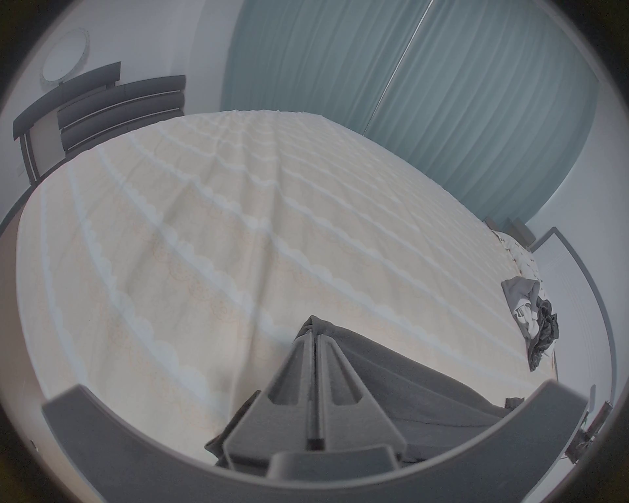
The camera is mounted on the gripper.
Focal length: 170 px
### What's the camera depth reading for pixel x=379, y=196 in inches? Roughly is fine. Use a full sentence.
The depth of pixel x=379, y=196 is 14 inches.

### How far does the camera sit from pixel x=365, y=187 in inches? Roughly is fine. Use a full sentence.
In camera coordinates, pixel x=365, y=187 has a depth of 15 inches.

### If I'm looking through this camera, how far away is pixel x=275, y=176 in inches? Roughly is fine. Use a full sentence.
The distance between the camera and pixel x=275, y=176 comes out to 10 inches.

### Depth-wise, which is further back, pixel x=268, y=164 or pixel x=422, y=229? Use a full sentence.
Of pixel x=268, y=164 and pixel x=422, y=229, the camera is farther from pixel x=422, y=229.

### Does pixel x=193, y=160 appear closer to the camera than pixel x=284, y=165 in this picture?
Yes

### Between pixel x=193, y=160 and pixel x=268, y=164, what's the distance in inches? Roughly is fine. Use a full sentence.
The distance separating pixel x=193, y=160 and pixel x=268, y=164 is roughly 5 inches.

